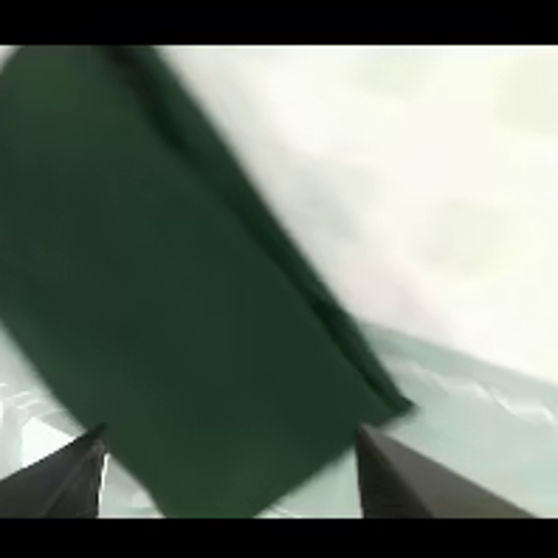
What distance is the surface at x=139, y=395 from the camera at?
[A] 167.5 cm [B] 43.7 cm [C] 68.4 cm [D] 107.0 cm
B
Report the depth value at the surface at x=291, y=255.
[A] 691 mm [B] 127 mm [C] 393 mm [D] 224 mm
C
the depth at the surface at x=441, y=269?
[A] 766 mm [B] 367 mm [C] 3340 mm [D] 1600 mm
B
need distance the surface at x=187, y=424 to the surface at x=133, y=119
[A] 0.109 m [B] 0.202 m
B
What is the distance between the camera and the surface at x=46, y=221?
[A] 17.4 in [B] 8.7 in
A
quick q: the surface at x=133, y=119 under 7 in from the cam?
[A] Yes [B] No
B
